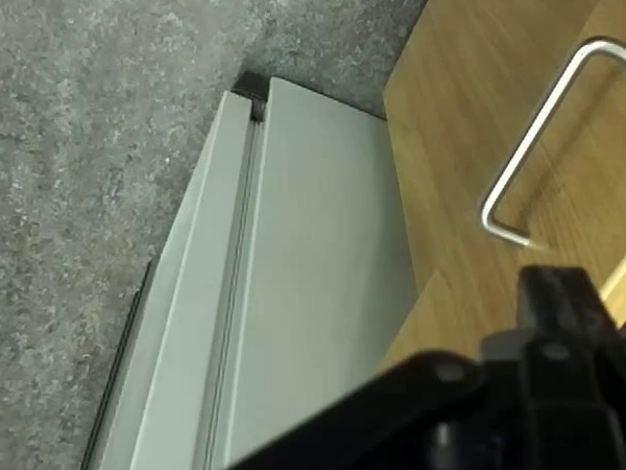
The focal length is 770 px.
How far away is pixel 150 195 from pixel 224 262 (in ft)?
1.95

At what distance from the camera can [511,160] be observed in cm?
34.9

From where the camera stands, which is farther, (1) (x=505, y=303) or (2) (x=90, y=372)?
(2) (x=90, y=372)

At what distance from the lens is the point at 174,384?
56.0 centimetres

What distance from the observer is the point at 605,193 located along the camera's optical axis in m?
0.32

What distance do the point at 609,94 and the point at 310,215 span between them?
507 millimetres

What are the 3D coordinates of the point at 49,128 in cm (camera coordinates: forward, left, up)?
(122.0, 39.6, 16.2)

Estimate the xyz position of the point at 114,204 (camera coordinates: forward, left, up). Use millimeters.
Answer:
(1279, 315, 50)

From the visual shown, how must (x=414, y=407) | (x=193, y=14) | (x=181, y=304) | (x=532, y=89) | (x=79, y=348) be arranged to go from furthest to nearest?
(x=79, y=348) → (x=193, y=14) → (x=181, y=304) → (x=532, y=89) → (x=414, y=407)

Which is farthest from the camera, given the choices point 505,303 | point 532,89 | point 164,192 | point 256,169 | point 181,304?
point 164,192

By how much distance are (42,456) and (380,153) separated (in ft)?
3.16

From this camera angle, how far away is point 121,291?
136.1 centimetres

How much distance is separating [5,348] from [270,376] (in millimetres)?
975

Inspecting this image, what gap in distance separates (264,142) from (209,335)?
38.1cm

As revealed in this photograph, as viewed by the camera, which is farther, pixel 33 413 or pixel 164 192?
pixel 33 413

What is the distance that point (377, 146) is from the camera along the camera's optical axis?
1.07 meters

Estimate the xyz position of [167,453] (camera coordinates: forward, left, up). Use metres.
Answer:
(0.507, 0.091, -0.139)

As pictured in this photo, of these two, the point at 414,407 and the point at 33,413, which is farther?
the point at 33,413

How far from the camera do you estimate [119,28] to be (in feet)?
3.73

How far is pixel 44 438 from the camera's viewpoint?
1.54 metres

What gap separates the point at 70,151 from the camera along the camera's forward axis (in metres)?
1.24

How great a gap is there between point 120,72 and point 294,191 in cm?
44.6

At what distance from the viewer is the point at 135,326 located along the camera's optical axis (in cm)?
104.5
